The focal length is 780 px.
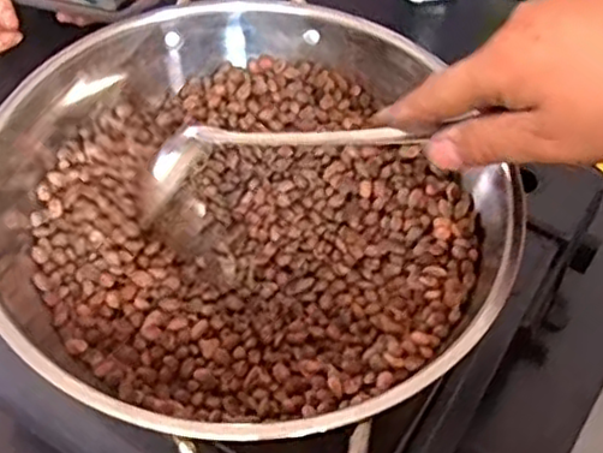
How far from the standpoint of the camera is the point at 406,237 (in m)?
0.406

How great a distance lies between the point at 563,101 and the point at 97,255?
23.8cm

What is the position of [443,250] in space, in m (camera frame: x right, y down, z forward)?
(0.073, 0.013, 0.395)

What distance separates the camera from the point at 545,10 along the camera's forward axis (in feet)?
1.049

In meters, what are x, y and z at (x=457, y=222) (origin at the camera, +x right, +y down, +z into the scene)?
(0.080, -0.001, 0.401)

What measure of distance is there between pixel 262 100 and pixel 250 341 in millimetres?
153

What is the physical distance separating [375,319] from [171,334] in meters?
0.102

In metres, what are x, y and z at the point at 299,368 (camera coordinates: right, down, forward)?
(-0.001, 0.069, 0.374)

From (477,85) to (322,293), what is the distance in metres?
0.138

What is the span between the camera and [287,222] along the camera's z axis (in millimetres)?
438

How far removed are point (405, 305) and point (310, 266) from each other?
0.065 meters

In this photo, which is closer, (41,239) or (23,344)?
(23,344)

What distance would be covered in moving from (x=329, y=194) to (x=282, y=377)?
11.4 cm

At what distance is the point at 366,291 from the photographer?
39.9 cm

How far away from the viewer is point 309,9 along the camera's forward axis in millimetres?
454

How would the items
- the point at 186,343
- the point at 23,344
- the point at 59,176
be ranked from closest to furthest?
the point at 23,344
the point at 186,343
the point at 59,176

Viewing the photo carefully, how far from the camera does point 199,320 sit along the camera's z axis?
0.391 m

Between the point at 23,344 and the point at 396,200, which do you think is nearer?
the point at 23,344

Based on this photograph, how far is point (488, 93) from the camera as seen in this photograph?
33.2 cm

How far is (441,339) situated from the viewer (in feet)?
1.202

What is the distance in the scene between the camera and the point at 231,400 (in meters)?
0.365

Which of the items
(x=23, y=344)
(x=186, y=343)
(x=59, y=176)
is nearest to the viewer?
(x=23, y=344)

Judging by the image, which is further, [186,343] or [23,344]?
[186,343]
